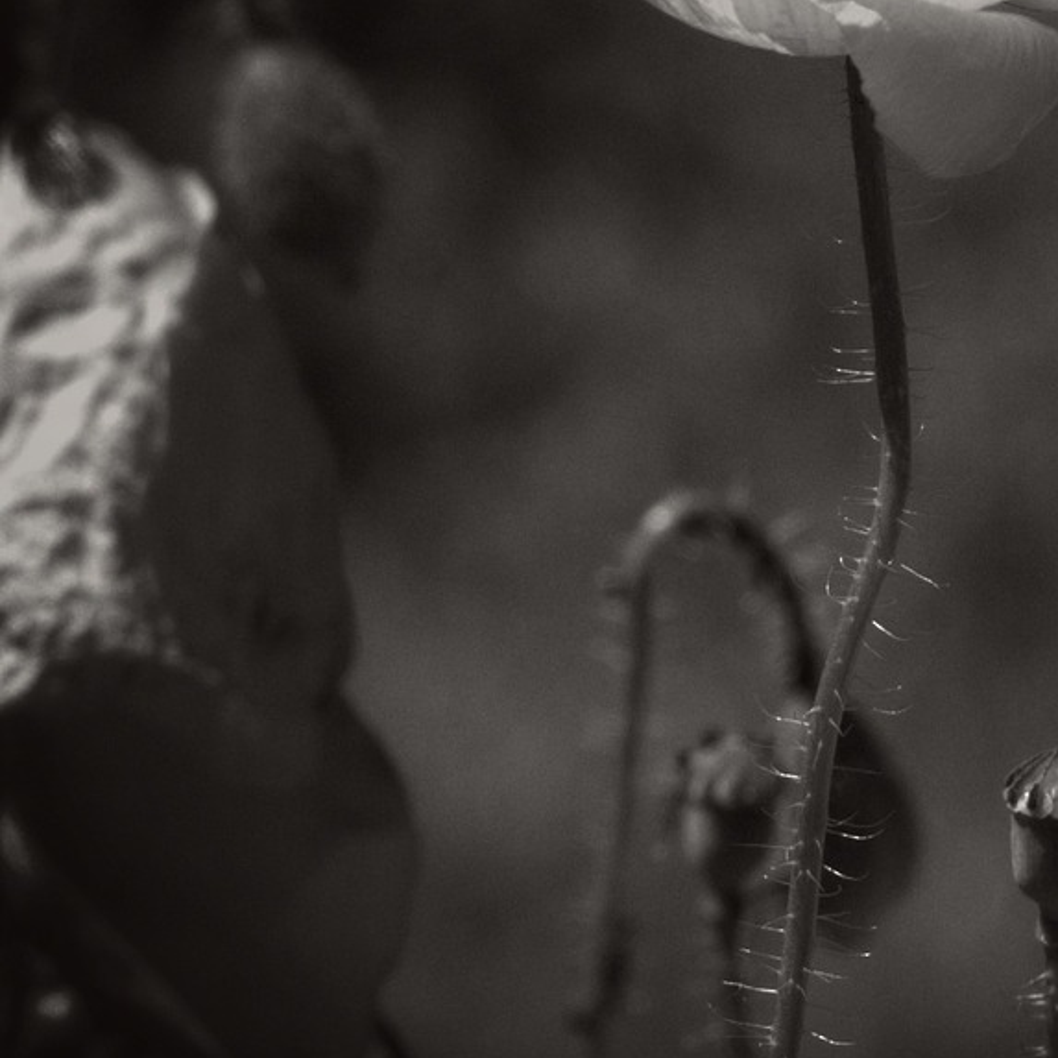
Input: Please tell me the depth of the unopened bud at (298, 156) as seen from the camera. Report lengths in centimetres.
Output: It's 31.7 cm away.
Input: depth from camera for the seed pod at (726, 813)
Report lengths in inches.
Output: 11.2 in or so.
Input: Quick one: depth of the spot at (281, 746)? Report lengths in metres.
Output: The spot at (281, 746) sits about 0.274 m away.
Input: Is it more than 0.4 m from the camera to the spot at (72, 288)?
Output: No.
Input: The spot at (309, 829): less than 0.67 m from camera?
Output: Yes.
